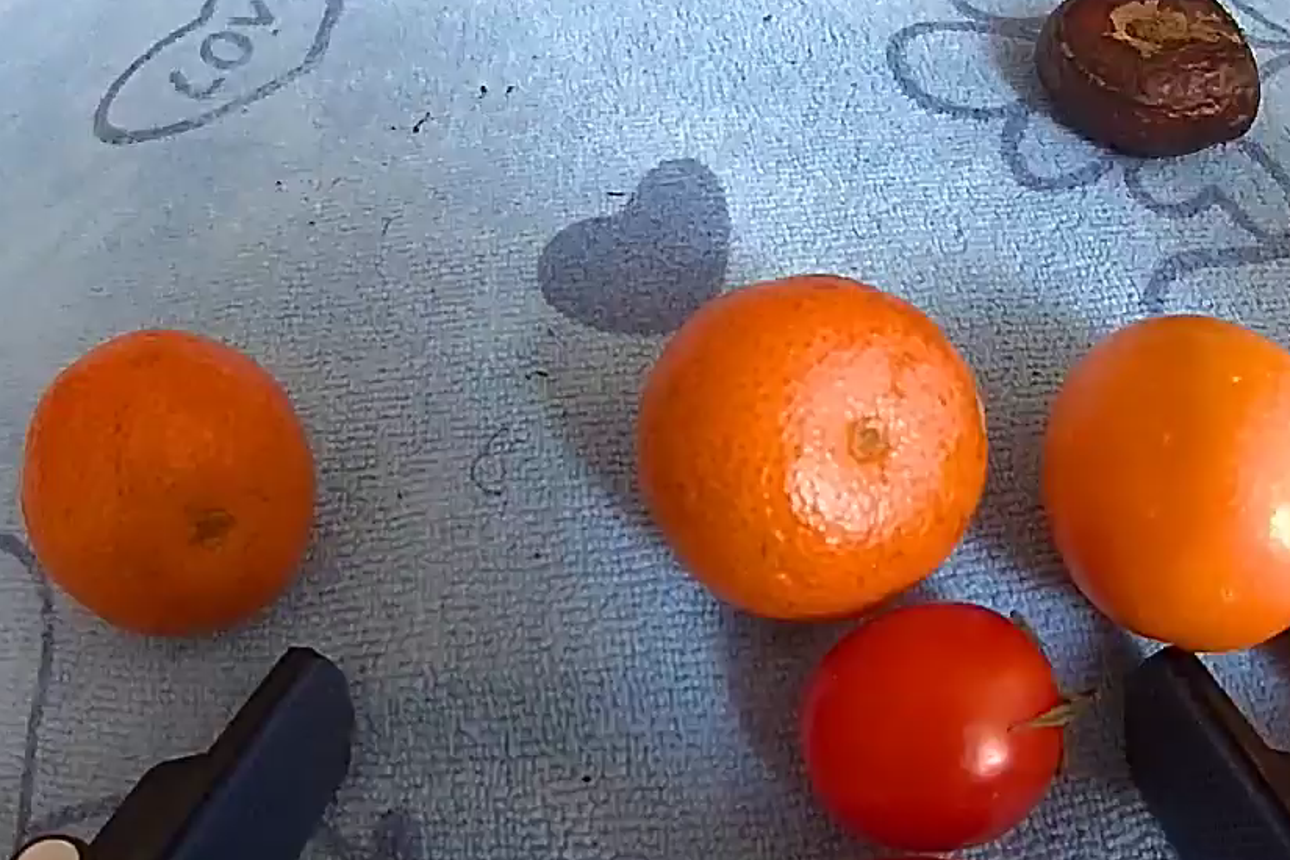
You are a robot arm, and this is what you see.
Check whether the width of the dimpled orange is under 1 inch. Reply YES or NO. NO.
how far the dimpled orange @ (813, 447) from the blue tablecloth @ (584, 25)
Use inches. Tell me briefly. roughly 5.0 inches
